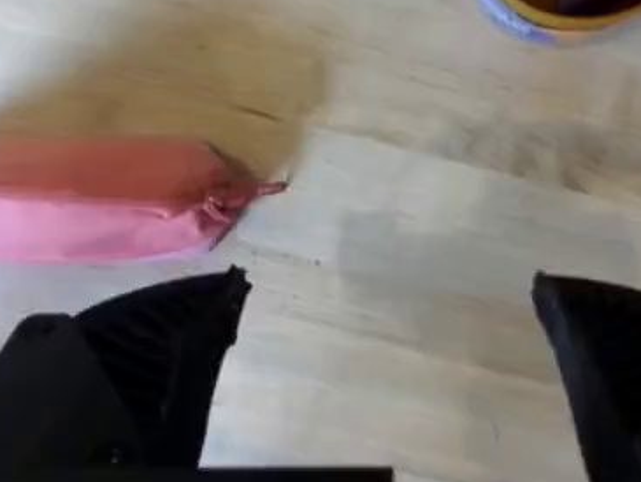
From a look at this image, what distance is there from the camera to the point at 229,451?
480 mm

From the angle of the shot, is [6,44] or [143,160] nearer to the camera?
[143,160]

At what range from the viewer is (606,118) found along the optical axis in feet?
1.37

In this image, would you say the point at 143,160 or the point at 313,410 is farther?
the point at 313,410

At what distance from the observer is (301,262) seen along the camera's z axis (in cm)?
45.8

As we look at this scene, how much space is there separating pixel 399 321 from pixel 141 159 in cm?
20.3

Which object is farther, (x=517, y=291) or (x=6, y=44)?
(x=6, y=44)

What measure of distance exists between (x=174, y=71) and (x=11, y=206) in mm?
142

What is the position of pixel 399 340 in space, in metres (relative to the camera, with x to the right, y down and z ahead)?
(0.056, 0.070, 0.452)

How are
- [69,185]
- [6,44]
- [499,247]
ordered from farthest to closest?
1. [6,44]
2. [499,247]
3. [69,185]

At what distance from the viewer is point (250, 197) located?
448mm

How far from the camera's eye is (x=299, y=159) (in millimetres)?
453

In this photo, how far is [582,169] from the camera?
423 mm

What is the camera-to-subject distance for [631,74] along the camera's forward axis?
0.41 m

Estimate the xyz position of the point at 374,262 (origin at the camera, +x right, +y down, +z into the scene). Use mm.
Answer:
(39, 16, 450)

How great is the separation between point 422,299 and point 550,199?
0.11 meters

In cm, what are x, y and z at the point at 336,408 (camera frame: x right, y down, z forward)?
(1.2, 12.1, 46.4)

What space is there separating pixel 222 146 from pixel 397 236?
13.9 cm

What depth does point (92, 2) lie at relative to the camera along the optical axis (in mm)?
467

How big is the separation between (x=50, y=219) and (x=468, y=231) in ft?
0.87

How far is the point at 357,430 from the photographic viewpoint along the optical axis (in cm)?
46.2

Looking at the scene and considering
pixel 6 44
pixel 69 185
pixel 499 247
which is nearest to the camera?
pixel 69 185

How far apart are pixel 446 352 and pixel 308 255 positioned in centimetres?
11.9
